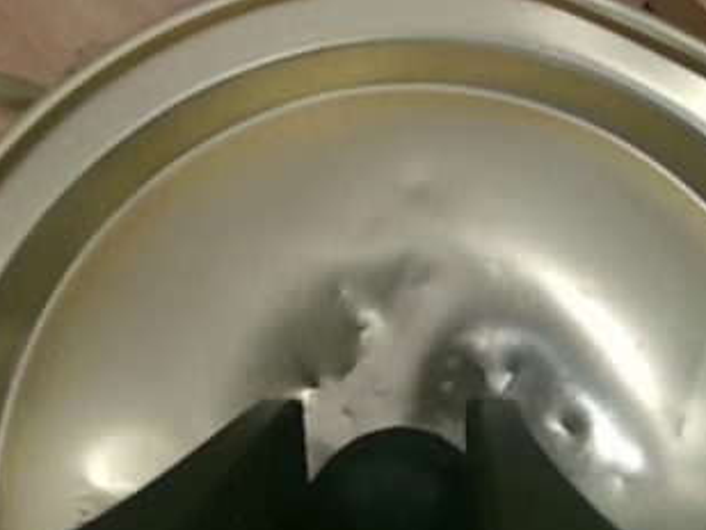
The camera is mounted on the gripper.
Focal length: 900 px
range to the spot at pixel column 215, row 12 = 0.145 meters
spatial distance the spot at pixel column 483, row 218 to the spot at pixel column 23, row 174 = 0.075 meters
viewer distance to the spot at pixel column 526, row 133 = 0.139 meters
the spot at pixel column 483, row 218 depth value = 0.140 meters
